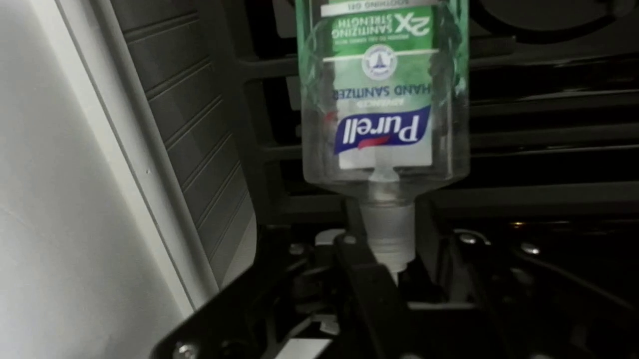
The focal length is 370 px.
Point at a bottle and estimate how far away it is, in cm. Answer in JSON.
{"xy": [382, 48], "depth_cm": 13.5}
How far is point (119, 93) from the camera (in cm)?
22.8
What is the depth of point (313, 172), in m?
0.155
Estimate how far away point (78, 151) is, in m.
0.221
